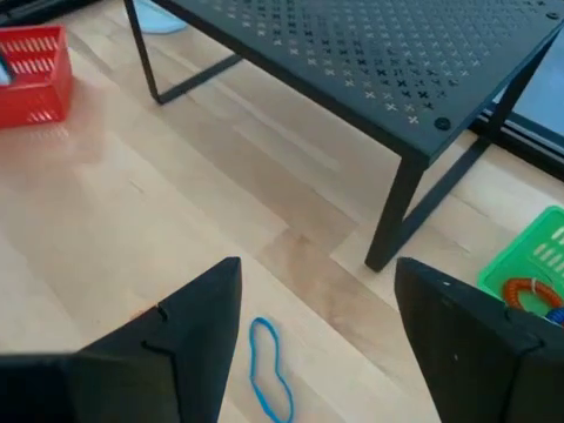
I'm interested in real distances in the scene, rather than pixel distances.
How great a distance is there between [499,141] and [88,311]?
0.448 metres

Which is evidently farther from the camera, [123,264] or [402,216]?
[123,264]

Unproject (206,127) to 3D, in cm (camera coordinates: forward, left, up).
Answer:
(43.6, 8.6, 9.6)

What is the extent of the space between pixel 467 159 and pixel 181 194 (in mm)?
307

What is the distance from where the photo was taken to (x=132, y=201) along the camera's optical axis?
14.84 inches

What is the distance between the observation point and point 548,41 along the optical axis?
0.967 feet

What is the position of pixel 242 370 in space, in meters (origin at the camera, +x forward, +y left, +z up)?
(0.291, 0.030, -0.121)

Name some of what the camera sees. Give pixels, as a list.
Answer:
- black mesh shelf (384, 59)

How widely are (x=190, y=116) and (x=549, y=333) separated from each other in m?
0.430

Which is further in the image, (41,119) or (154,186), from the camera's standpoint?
(41,119)

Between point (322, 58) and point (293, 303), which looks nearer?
point (322, 58)

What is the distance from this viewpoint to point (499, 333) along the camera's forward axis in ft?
0.211

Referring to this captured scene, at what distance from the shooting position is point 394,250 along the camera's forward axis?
1.139 feet

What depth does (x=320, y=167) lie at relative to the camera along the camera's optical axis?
0.406 m

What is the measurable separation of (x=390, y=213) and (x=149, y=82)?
316 mm

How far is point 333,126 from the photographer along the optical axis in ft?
1.445

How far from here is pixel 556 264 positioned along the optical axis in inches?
12.99

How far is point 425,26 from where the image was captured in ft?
0.940
